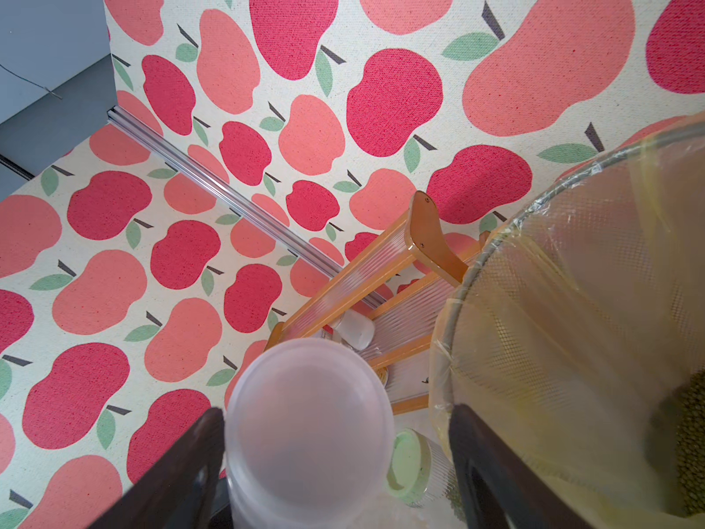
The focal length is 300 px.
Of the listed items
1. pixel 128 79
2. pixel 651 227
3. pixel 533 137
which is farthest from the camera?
pixel 128 79

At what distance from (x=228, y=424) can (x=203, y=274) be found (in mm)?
781

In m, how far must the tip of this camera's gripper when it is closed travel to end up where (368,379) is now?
0.017

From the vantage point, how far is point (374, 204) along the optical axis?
67.9 cm

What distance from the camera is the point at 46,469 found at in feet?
1.764

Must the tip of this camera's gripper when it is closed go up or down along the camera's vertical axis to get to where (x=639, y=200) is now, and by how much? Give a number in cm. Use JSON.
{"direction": "up", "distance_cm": 9.2}

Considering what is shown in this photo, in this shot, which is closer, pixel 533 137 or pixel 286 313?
pixel 533 137

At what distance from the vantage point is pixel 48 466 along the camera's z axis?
1.769ft

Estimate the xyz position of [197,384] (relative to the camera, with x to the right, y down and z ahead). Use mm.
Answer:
(-376, 269, 698)

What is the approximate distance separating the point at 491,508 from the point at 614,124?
1.646 feet

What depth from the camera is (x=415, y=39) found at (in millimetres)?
415

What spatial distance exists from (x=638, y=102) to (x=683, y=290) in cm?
25.3

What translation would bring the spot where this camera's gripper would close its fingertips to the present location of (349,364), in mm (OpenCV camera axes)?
(5, -17, 2)

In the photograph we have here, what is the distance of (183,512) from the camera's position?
0.259 feet

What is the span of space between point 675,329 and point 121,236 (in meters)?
0.960

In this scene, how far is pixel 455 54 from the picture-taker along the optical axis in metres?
0.410

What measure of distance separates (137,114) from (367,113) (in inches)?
26.52

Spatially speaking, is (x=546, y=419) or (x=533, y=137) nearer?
(x=546, y=419)

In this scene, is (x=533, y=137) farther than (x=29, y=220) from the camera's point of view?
No

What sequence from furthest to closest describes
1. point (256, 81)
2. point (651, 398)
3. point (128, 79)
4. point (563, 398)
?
point (128, 79) → point (256, 81) → point (651, 398) → point (563, 398)

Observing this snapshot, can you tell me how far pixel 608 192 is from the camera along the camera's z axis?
235 millimetres

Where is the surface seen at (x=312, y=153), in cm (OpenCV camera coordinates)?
(-8.9, -22.9, 63.7)

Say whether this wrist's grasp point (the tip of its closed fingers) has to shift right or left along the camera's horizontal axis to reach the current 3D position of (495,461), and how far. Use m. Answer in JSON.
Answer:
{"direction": "right", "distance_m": 0.042}

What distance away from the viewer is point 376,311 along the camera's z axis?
25.96 inches

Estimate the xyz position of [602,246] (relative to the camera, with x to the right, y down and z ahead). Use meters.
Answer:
(0.203, -0.014, 0.255)

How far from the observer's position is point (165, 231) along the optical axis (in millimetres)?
751

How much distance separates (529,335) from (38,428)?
2.781 feet
